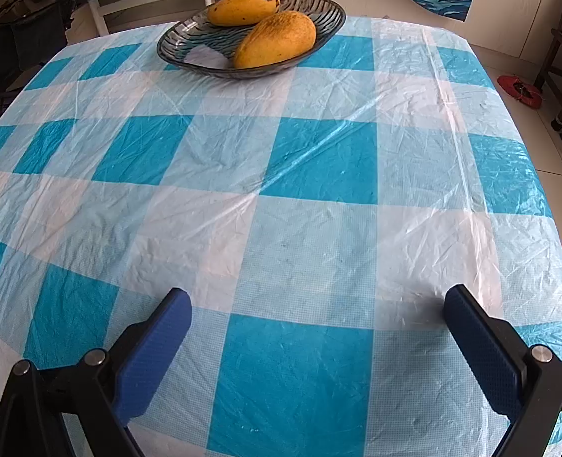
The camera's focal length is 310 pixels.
**What's the camera depth reading for the point at [447, 323]?**
Roughly 98 millimeters

**how far past the point at [494, 423] is the point at [217, 236], depth-wise**
Roughly 56 millimeters

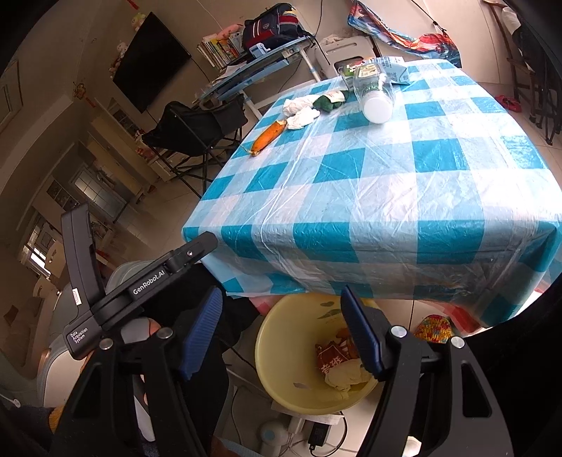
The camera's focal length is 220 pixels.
**What's the camera depth reading for the point at [246, 249]?**
Roughly 263 millimeters

**how far past the point at [386, 203] is the point at [314, 130], depth-wise**
Roughly 152 millimeters

